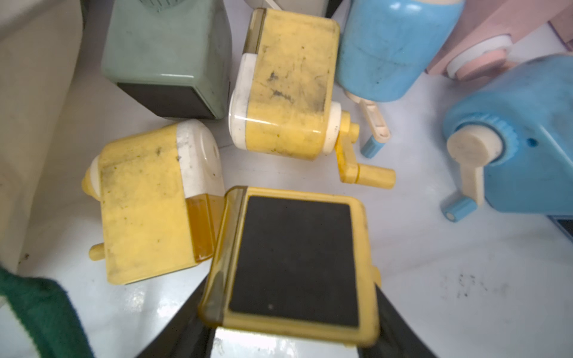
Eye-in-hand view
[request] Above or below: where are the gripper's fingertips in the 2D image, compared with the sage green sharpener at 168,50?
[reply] below
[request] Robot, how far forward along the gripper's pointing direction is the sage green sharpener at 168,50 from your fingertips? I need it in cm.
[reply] approximately 5.8 cm
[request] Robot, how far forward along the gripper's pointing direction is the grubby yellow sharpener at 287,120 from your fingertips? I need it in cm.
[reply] approximately 5.5 cm
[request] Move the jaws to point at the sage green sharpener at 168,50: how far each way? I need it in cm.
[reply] 6.0 cm to the left, 9.4 cm up
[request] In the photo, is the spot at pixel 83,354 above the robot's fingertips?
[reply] no
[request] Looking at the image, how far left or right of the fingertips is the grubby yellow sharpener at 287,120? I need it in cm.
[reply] 0.3 cm to the right
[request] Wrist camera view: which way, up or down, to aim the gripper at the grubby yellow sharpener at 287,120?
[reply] up
